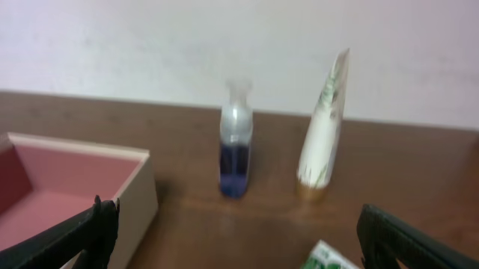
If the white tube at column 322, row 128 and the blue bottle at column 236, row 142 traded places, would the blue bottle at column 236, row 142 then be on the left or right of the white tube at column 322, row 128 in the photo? right
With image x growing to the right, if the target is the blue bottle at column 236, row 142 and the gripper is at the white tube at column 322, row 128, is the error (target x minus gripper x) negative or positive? negative
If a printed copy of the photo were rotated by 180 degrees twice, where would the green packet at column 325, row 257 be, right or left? right
